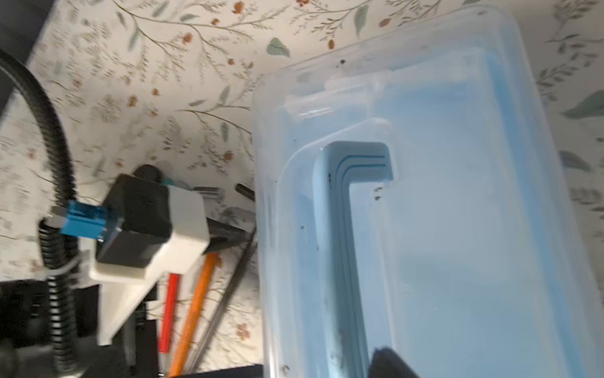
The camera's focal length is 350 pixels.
<question>What's the camera depth reading for the spot at (160, 253), in mm? Digits only.</question>
<answer>158</answer>
<question>What's the camera depth reading for the spot at (161, 41), in mm? Digits only.</question>
<answer>426</answer>
<question>What's the camera depth reading for the spot at (366, 353), in mm? Digits only.</question>
<answer>135</answer>
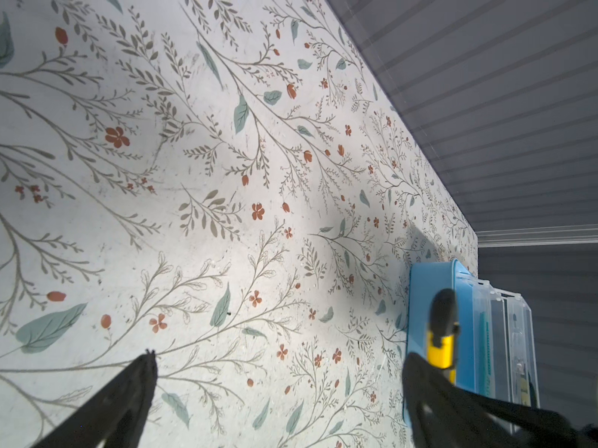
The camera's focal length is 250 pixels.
<question>What's the camera depth reading for the spot at (576, 367), in mm? Digits only.</question>
<answer>685</answer>
<question>What's the camera depth reading for the spot at (39, 16), in mm? Digits only.</question>
<answer>143</answer>
<question>What's the camera depth reading for the spot at (140, 38), in mm? Digits only.</question>
<answer>185</answer>
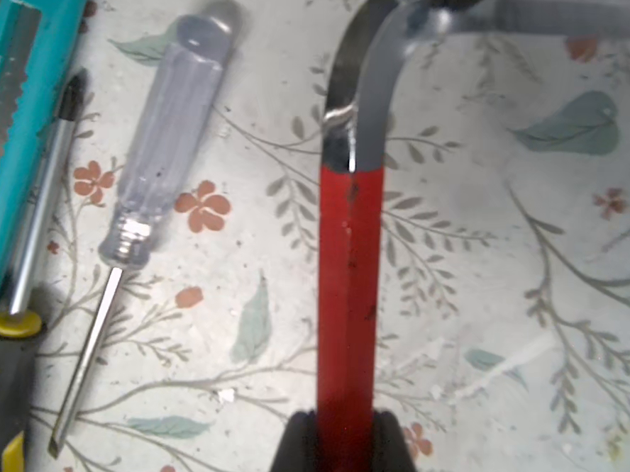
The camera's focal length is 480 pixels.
<question>What's the camera depth reading for the spot at (611, 315), in mm? Digits only.</question>
<answer>160</answer>
<question>What's the camera depth reading for the spot at (603, 76), in mm? Digits only.</question>
<answer>139</answer>
<question>What's the camera depth reading for the spot at (69, 40), in mm? Digits only.</question>
<answer>139</answer>
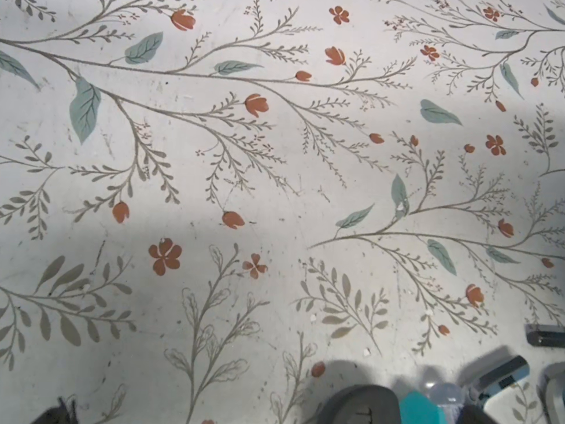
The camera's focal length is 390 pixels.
<question>What's the camera depth reading for the spot at (272, 227), in mm? Digits only.</question>
<answer>214</answer>
<question>What's the camera depth reading for the spot at (373, 308), in mm? Digits only.</question>
<answer>212</answer>
<question>What's the camera depth reading for the spot at (396, 18), in mm? Digits only.</question>
<answer>308</answer>
